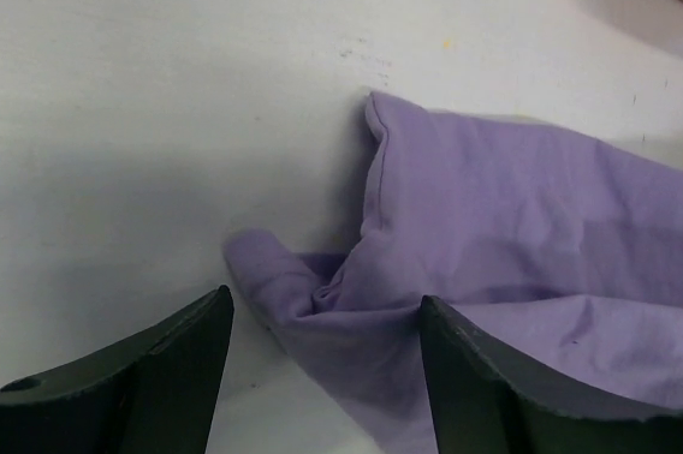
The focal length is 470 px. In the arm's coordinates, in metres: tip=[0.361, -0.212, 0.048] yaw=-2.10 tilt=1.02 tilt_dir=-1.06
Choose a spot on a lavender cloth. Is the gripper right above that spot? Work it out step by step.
Lavender cloth: at (581, 250)
Going straight down, the gripper lands at: (315, 300)
Gap right in the image ≈ 0.180 m
Gap up in the image ≈ 0.010 m
Image right, in the arm's axes = (cos(yaw), sin(yaw)) = (cos(-2.10), sin(-2.10)) = (-0.505, -0.863)
Image up, in the arm's axes = (-sin(yaw), cos(yaw)) = (0.863, -0.505)
Move = gap right × image right + gap up × image up = 0.180 × (-0.505, -0.863) + 0.010 × (0.863, -0.505) = (-0.082, -0.160) m
New position = tip + move = (0.361, -0.212) + (-0.082, -0.160) = (0.279, -0.372) m
Length of the move = √((-0.082)² + (-0.160)²) = 0.180 m
Lined up (within 0.02 m)? 0.180 ≥ 0.02, so no
